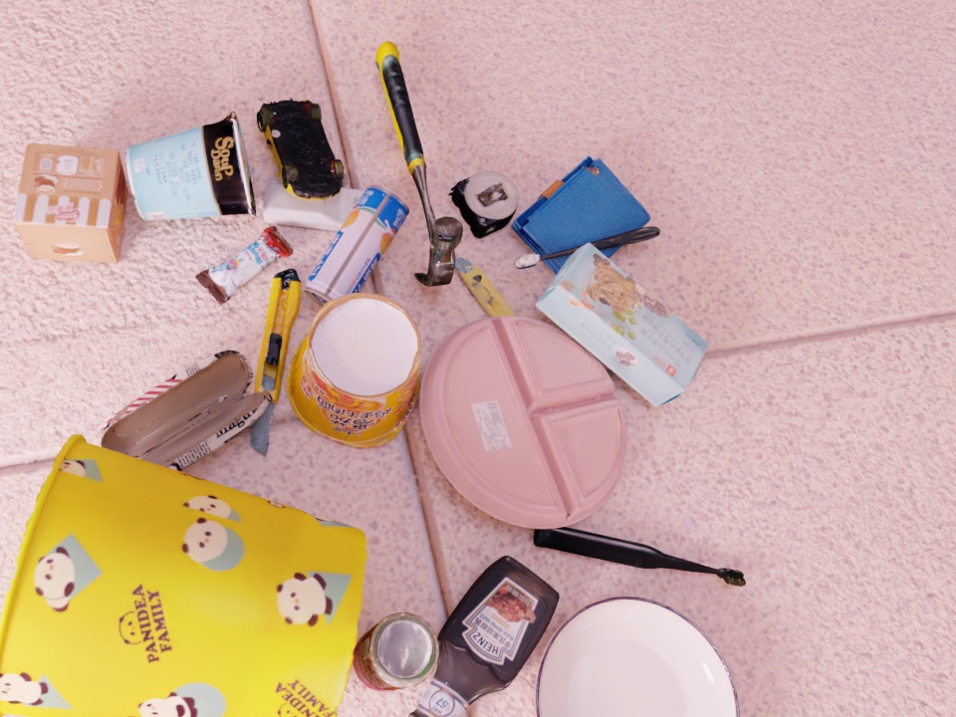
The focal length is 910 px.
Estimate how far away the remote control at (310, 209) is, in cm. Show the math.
Edges: (263, 198), (353, 208)
Actual size across the line of sight ≈ 10.0 cm
Size in the image = √((353 − 263)² + (208 − 198)²) = 91 px
Distance = focal length × actual size / size in the image = 910 × 10.0 / 91 = 100.0 cm
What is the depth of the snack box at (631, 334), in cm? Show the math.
Edges: (558, 271), (690, 382)
Actual size across the line of sight ≈ 18.0 cm
Size in the image = √((690 − 558)² + (382 − 271)²) = 172 px
Distance = focal length × actual size / size in the image = 910 × 18.0 / 172 = 95.2 cm
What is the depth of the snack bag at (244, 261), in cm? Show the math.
Edges: (208, 290), (282, 236)
Actual size across the line of sight ≈ 9.8 cm
Size in the image = √((282 − 208)² + (290 − 236)²) = 92 px
Distance = focal length × actual size / size in the image = 910 × 9.8 / 92 = 96.9 cm
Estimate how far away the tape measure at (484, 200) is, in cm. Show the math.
Edges: (471, 175), (503, 228)
Actual size across the line of sight ≈ 6.9 cm
Size in the image = √((503 − 471)² + (228 − 175)²) = 62 px
Distance = focal length × actual size / size in the image = 910 × 6.9 / 62 = 101.3 cm
